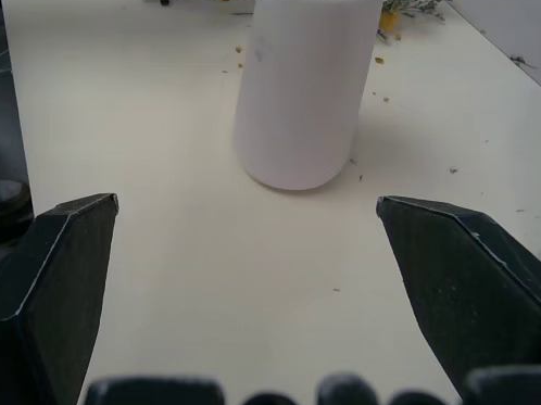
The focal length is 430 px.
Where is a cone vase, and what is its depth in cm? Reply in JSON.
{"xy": [312, 111], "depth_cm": 23.3}
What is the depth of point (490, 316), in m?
0.07
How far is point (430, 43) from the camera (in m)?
0.39
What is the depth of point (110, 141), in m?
0.32
